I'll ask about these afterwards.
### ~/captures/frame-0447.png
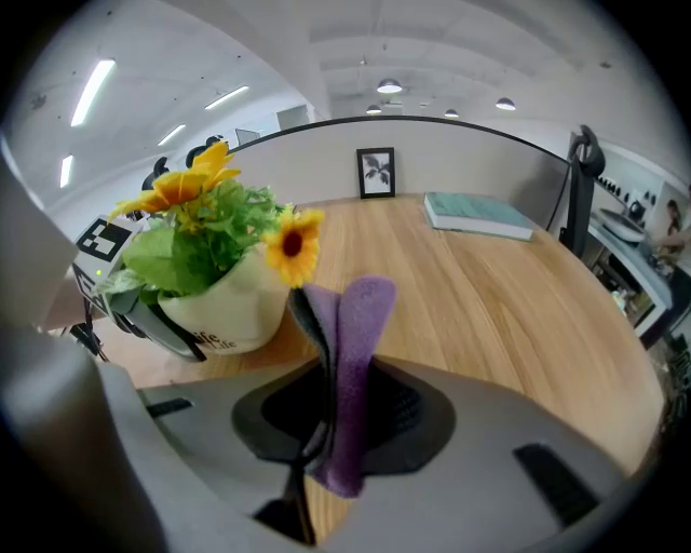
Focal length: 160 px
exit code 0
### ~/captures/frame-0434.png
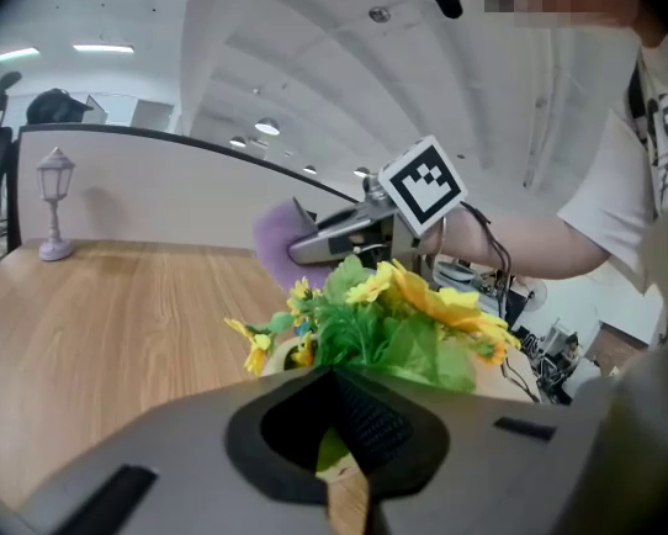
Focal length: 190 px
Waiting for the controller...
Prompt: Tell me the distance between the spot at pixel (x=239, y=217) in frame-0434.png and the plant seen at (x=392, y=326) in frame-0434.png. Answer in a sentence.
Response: Going straight from the spot at pixel (x=239, y=217) in frame-0434.png to the plant seen at (x=392, y=326) in frame-0434.png covers 48.4 cm.

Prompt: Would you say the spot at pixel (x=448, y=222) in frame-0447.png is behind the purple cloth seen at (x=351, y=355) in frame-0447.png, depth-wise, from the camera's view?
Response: Yep

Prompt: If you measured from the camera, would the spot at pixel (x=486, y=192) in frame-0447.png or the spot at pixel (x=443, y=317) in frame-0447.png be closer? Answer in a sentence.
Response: Between the spot at pixel (x=486, y=192) in frame-0447.png and the spot at pixel (x=443, y=317) in frame-0447.png, the one closer to the camera is the spot at pixel (x=443, y=317) in frame-0447.png.

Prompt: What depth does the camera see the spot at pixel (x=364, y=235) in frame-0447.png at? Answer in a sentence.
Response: The z-distance from the camera to the spot at pixel (x=364, y=235) in frame-0447.png is 31.6 cm.

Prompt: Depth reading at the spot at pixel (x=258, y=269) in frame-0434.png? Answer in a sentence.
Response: Along the camera's viewing axis, the spot at pixel (x=258, y=269) in frame-0434.png is 41.4 cm out.

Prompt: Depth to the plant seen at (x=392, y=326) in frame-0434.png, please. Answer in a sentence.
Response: The plant seen at (x=392, y=326) in frame-0434.png appears at a camera distance of 11.4 cm.

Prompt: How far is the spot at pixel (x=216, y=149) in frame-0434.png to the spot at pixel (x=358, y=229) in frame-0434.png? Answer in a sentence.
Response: A string stretched from the spot at pixel (x=216, y=149) in frame-0434.png to the spot at pixel (x=358, y=229) in frame-0434.png would measure 42.1 cm.

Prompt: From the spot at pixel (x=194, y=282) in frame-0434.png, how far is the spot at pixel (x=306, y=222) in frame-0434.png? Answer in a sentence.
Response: A straight line from the spot at pixel (x=194, y=282) in frame-0434.png to the spot at pixel (x=306, y=222) in frame-0434.png would be 22.7 cm long.

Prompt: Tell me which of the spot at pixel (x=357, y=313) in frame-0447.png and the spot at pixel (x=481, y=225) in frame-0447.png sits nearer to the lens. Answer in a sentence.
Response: Of the spot at pixel (x=481, y=225) in frame-0447.png and the spot at pixel (x=357, y=313) in frame-0447.png, the one nearer the lens is the spot at pixel (x=357, y=313) in frame-0447.png.

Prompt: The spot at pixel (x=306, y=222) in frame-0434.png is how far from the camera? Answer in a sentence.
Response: The scene depth at the spot at pixel (x=306, y=222) in frame-0434.png is 21.7 cm.

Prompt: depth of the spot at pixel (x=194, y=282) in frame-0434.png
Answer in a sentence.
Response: The camera is separated from the spot at pixel (x=194, y=282) in frame-0434.png by 27.1 cm.

